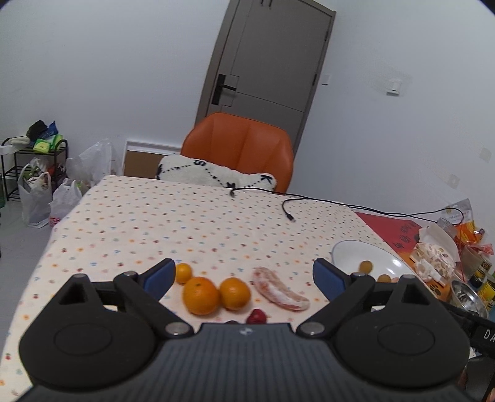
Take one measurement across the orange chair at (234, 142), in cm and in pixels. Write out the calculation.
Physical span ≈ 44.3 cm
Edges: (194, 127), (293, 165)
Span in the image = √((293 - 194)² + (165 - 127)²) = 106 px
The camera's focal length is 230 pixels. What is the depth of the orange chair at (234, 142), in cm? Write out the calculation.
Depth = focal length × physical span / span in the image = 230 × 44.3 / 106 = 96.1 cm
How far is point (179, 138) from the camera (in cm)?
161.5
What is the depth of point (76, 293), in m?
0.072
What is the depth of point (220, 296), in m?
0.239
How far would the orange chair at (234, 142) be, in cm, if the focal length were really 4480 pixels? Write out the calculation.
Depth = focal length × physical span / span in the image = 4480 × 44.3 / 106 = 1872.3 cm
